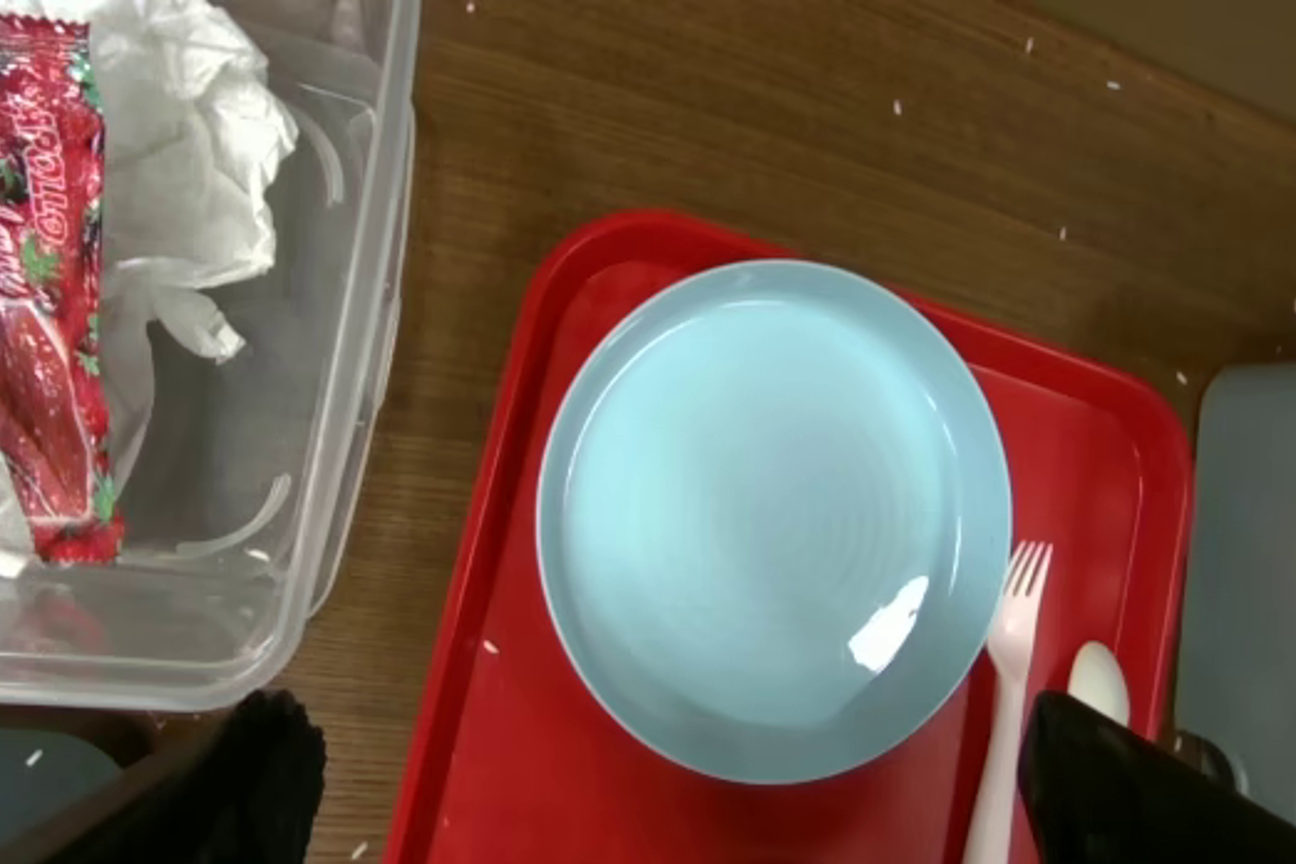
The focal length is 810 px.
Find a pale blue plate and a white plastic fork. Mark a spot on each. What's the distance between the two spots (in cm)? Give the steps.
Pale blue plate: at (778, 497), depth ≈ 30.4 cm
White plastic fork: at (1009, 644), depth ≈ 32.8 cm
Offset in the image plane ≈ 11.5 cm
Depth offset = 32.8 - 30.4 = 2.4 cm
Total distance = √(offset in the image plane² + depth offset²) = √(11.5² + 2.4²) = 11.7 cm
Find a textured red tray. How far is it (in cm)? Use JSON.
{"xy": [547, 808], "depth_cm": 27.7}
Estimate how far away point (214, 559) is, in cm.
24.9
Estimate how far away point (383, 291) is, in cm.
26.8
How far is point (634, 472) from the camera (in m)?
0.287
